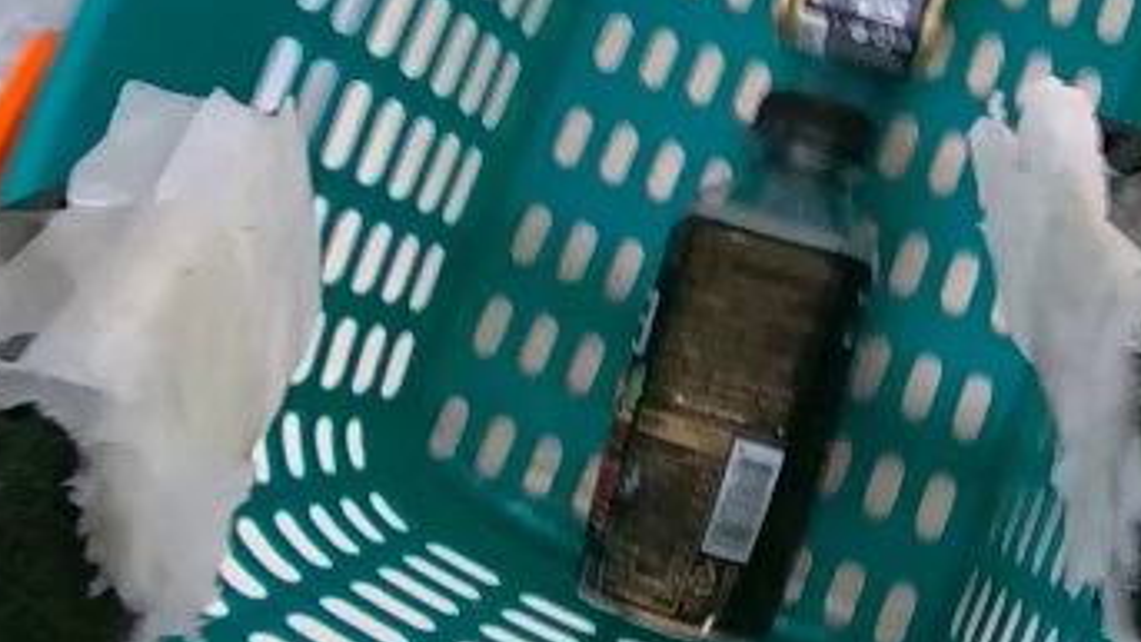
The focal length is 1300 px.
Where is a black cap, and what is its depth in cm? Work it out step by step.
Position in the image: (793, 114)
Opposite edges: (759, 106), (873, 140)
Apparent size = sqrt((873 - 759)**2 + (140 - 106)**2) = 119 px
True size ~ 3.8 cm
Distance = focal length * true size / apparent size = 1300 * 3.8 / 119 = 41.5 cm
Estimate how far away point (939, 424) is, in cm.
42.7
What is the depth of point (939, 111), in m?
0.45
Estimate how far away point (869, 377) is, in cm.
43.5
